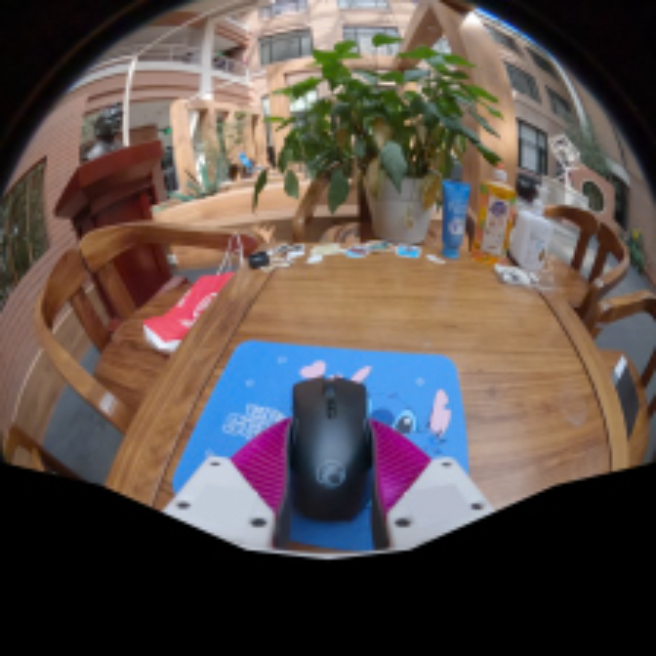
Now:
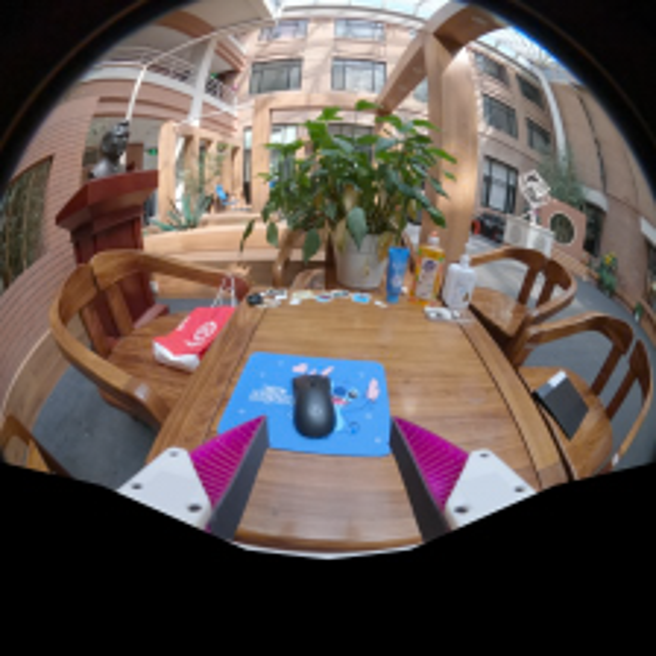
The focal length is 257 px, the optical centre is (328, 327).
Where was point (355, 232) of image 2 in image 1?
[393, 172]
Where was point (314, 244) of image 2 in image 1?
[342, 191]
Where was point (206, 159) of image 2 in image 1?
[225, 129]
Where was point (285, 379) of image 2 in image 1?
[286, 390]
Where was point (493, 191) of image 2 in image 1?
[525, 153]
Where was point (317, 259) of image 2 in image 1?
[348, 212]
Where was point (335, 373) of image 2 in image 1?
[374, 378]
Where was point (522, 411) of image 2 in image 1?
[614, 428]
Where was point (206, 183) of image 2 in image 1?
[228, 152]
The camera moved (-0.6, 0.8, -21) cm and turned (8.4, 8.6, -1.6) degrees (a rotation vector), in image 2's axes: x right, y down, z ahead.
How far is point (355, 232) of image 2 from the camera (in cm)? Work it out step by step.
Same point in image 1: (393, 172)
Lens distortion: too large to triangulate
Depth by eye ≈ 88.7 cm
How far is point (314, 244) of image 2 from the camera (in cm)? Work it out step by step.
Same point in image 1: (342, 191)
Lens distortion: too large to triangulate
Depth by eye ≈ 101.1 cm
